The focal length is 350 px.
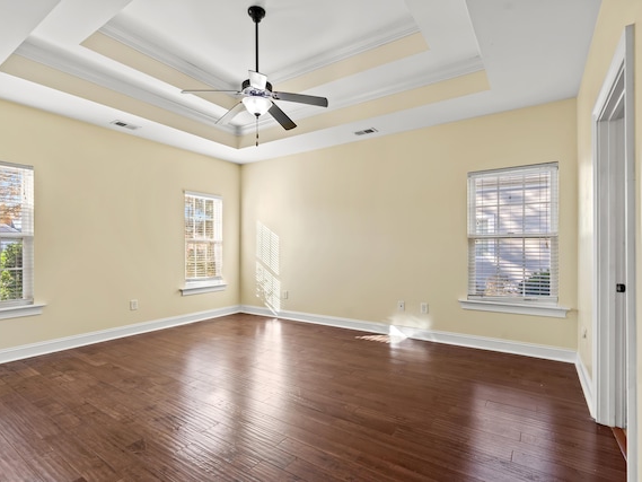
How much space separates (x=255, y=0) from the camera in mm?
2901

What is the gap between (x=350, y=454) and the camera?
201 centimetres

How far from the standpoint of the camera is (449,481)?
1.79m

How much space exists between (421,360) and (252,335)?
2.18 meters

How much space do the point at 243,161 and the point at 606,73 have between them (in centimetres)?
509

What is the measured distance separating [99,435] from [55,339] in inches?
94.1

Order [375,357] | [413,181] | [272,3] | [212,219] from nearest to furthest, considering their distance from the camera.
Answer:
1. [272,3]
2. [375,357]
3. [413,181]
4. [212,219]

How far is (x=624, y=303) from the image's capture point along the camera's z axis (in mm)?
2236

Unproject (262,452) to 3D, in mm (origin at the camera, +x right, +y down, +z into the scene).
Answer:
(-340, 1219, 2033)

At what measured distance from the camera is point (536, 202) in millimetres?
3859

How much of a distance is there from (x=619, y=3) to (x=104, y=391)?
4.19 meters

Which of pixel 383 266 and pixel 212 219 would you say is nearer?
pixel 383 266

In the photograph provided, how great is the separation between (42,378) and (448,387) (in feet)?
11.7

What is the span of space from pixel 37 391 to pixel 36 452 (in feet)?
3.56

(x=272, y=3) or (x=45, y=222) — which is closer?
(x=272, y=3)

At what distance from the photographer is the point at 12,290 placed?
3.69 meters

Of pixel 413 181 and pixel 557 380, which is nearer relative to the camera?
pixel 557 380

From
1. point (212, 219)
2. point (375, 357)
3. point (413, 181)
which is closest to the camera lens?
point (375, 357)

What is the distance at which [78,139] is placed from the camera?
4.16 m

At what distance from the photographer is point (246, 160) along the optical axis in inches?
240

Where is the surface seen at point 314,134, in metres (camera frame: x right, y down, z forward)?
(-0.09, -1.42, 4.71)

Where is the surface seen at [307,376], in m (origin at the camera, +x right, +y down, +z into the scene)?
(-0.13, 1.24, 3.22)

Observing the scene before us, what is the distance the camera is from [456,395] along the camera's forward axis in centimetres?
281
